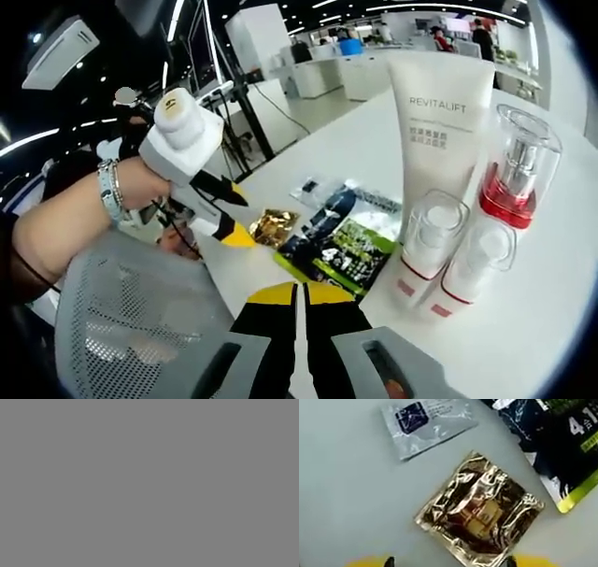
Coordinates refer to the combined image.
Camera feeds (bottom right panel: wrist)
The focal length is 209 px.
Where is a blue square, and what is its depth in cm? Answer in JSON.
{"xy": [411, 417], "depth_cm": 16.2}
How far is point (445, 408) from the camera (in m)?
0.16
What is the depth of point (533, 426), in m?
0.14
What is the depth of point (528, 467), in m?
0.14
